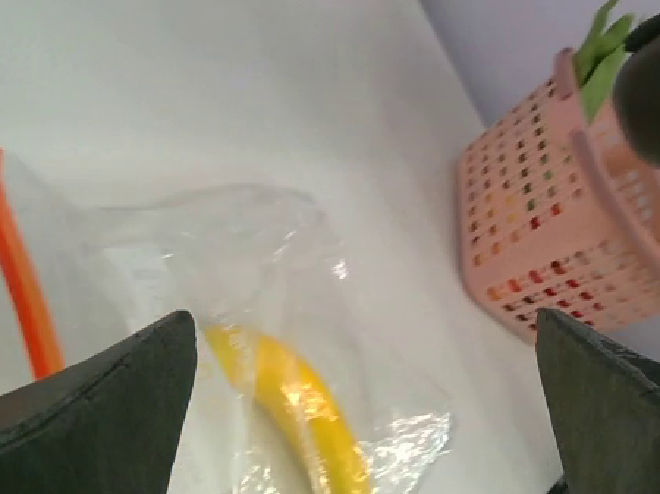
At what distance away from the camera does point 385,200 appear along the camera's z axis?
0.534 m

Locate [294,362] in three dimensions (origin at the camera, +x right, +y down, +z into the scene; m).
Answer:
(-0.020, 0.065, 0.324)

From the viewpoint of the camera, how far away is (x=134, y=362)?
0.114m

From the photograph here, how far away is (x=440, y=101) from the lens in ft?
2.438

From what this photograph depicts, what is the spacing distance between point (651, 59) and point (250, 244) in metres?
0.265

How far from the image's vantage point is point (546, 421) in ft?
1.790

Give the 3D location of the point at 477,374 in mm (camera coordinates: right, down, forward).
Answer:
(132, 114, 501)

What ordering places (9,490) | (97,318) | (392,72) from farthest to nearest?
1. (392,72)
2. (97,318)
3. (9,490)

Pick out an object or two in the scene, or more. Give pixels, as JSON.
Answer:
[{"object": "bag", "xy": [253, 427]}]

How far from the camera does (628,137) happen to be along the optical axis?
21.0cm

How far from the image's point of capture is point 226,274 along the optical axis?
14.36 inches

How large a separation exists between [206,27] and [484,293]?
1.122ft

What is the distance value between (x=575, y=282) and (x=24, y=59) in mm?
444

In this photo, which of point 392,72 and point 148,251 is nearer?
point 148,251

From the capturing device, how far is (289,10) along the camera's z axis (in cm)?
58.2

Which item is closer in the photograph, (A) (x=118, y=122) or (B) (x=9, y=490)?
(B) (x=9, y=490)

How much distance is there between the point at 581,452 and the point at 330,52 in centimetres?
54.7

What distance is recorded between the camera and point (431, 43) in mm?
824
